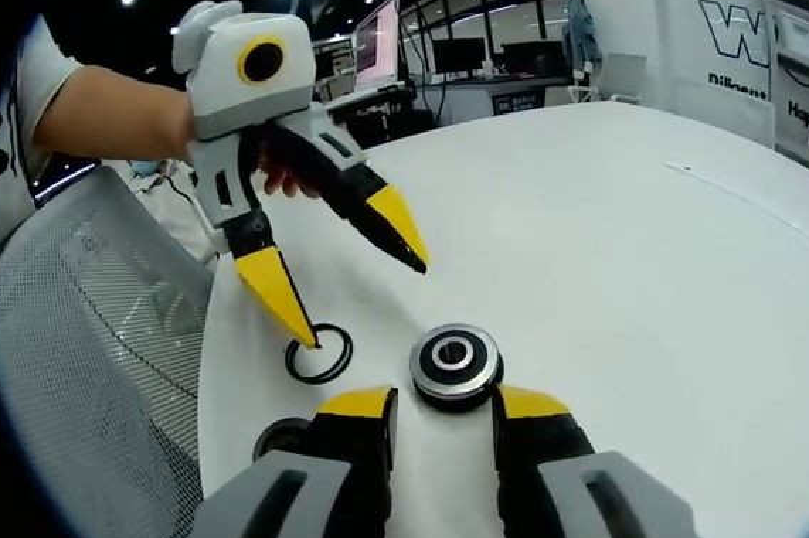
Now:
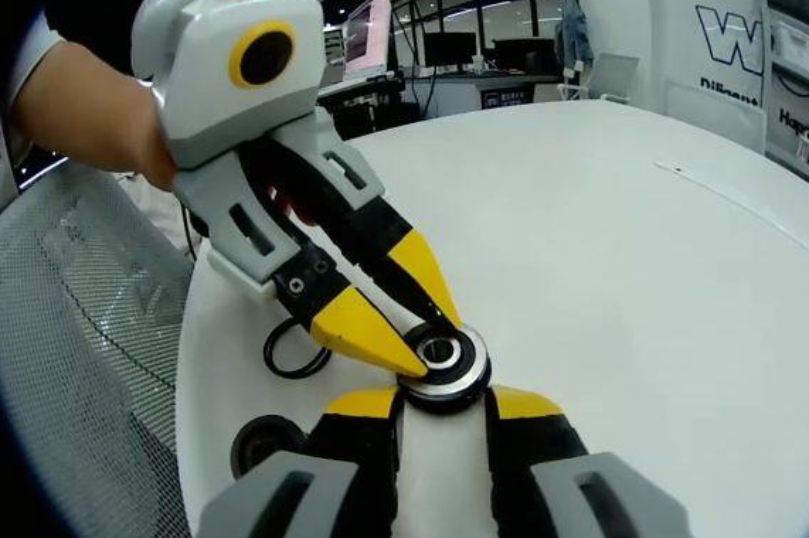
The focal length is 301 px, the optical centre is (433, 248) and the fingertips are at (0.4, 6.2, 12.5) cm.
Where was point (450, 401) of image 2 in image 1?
[461, 401]
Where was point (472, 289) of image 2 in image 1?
[485, 293]
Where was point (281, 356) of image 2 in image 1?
[302, 362]
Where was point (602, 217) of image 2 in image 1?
[612, 219]
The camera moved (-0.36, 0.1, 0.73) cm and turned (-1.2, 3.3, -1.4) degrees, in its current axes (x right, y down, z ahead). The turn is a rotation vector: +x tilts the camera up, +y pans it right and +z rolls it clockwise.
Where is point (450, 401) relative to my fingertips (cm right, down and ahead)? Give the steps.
In image 1: (461, 401)
Lens distortion: too large to triangulate
Estimated depth ≈ 11.3 cm
Right of the camera ≈ 0.7 cm
Down from the camera ≈ 6.3 cm
From the fingertips = (right, down, depth) - fingertips = (0.7, 6.3, 11.3) - (0.4, 6.2, 12.5) = (0.3, 0.1, -1.2) cm
Between the fingers? yes
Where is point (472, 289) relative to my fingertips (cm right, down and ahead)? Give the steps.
In image 1: (485, 293)
Lens distortion: small
Corrected for the turn = (485, 293) rotated by (1.2, -3.3, 1.4) degrees = (466, 287)
Parallax in x = 466 - 472 = -6 px, too small to triangulate
Estimated depth ≈ 18.3 cm
Right of the camera = (x - centre x) · depth / focal length = (472 - 433) · 18.3 / 301 = 2.4 cm
Down from the camera = (y - centre y) · depth / focal length = (289 - 248) · 18.3 / 301 = 2.5 cm
From the fingertips = (right, down, depth) - fingertips = (2.4, 2.5, 18.3) - (0.4, 6.2, 12.5) = (2.0, -3.7, 5.8) cm
Between the fingers? no
